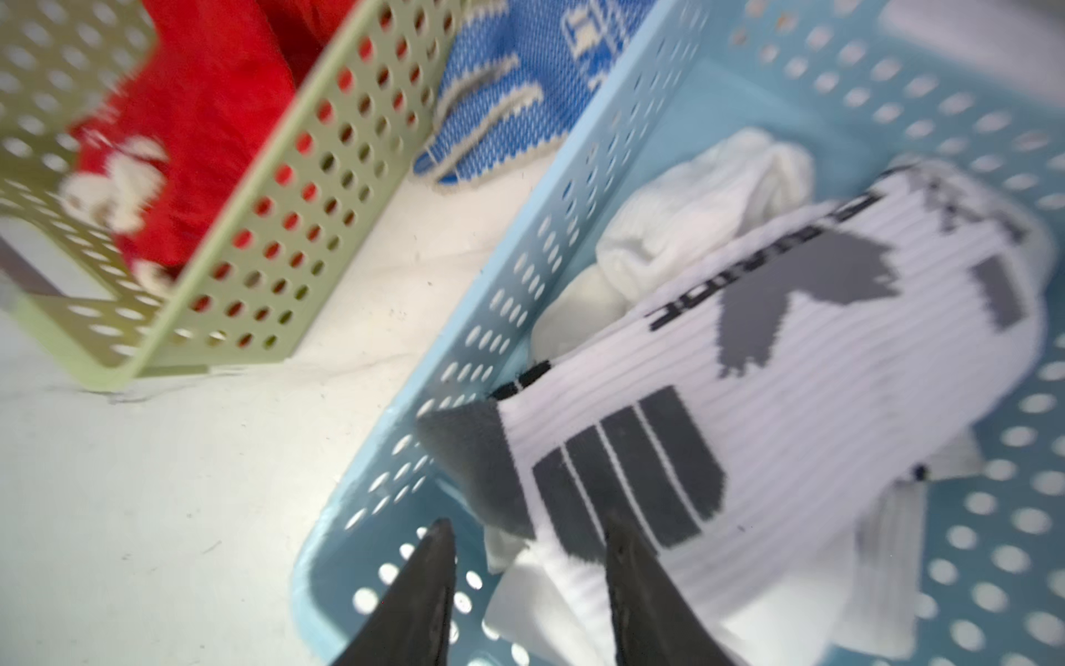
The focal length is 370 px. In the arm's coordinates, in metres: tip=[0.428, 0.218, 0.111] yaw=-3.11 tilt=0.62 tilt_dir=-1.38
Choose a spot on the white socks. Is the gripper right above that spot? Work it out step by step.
White socks: at (807, 376)
Where the gripper would land: (549, 461)
Error right in the image: about 0.084 m
Error up in the image: about 0.038 m
Image right, in the arm's axes = (cos(yaw), sin(yaw)) = (cos(-3.11), sin(-3.11)) = (-1.000, -0.032)
Image up, in the arm's axes = (-sin(yaw), cos(yaw)) = (0.032, -1.000)
Move = error right * image right + error up * image up = 0.084 * (-1.000, -0.032) + 0.038 * (0.032, -1.000) = (-0.083, -0.041) m
Target = tip + move = (0.428, 0.218) + (-0.083, -0.041) = (0.345, 0.177) m
Length of the move = sqrt((-0.083)^2 + (-0.041)^2) = 0.093 m
Lined up (within 0.02 m)? 0.093 >= 0.02, so no
